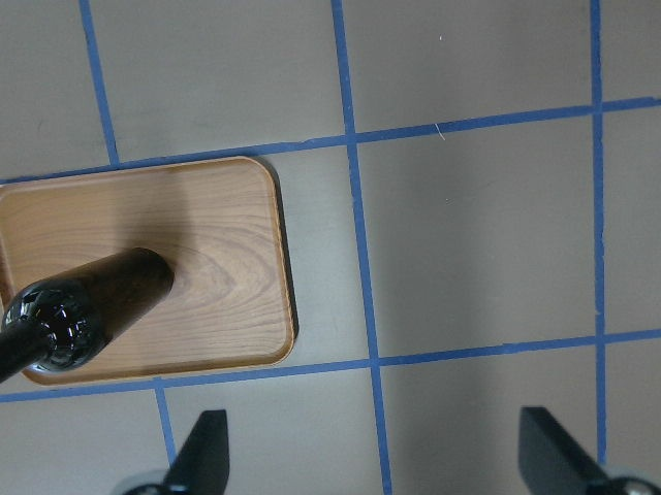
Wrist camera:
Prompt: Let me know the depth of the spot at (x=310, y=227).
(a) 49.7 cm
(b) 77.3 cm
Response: a

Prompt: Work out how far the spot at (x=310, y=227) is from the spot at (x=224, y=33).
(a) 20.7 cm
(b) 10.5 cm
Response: a

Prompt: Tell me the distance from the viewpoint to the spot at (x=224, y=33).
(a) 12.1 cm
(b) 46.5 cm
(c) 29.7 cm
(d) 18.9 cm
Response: b

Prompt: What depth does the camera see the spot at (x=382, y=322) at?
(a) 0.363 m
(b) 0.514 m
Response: b

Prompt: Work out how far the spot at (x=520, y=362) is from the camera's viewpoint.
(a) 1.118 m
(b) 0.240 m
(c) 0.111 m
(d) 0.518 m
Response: d

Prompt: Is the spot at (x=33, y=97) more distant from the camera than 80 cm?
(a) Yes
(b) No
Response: b

